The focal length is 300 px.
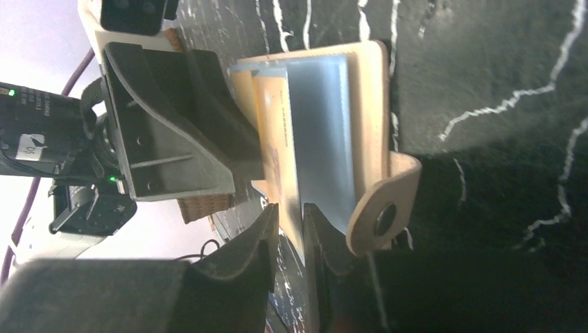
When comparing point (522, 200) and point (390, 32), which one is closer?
point (522, 200)

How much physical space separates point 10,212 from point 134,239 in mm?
286

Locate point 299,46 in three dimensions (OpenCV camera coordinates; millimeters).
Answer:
(3, -63, 154)

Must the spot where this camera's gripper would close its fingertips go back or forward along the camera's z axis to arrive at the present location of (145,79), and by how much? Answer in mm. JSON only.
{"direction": "forward", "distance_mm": 36}

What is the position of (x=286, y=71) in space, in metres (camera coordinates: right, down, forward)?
(-0.004, -0.046, 0.141)

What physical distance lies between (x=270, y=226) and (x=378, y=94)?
0.202 feet

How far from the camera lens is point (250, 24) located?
0.656ft

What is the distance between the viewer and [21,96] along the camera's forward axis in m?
0.213

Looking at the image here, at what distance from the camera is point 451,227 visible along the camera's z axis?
10.2 cm

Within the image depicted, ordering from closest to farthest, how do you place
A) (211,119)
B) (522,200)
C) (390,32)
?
(522,200) < (390,32) < (211,119)

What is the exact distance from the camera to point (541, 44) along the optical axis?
6.4 cm

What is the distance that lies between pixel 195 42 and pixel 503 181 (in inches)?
14.81

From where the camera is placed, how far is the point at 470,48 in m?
0.078

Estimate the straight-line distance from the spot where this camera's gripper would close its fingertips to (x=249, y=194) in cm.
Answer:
21.4

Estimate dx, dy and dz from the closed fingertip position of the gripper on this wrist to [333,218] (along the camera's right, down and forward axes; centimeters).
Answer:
(2.6, 0.5, -0.8)

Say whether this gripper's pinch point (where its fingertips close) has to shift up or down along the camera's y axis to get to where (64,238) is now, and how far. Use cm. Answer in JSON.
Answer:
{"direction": "down", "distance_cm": 5.2}

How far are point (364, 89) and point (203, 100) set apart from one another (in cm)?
13.9

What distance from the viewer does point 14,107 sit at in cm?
20.7

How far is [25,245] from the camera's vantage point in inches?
12.11

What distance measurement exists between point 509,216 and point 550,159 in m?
0.020

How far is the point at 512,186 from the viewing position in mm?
79

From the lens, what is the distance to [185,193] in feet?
0.582

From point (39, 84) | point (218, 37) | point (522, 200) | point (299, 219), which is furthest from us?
point (39, 84)

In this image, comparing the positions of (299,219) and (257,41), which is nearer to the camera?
(299,219)

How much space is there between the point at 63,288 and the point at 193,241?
0.993 meters

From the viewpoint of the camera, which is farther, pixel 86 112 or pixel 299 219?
pixel 86 112

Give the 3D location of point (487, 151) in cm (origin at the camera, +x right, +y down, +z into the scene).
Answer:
(5.3, -0.5, 8.2)
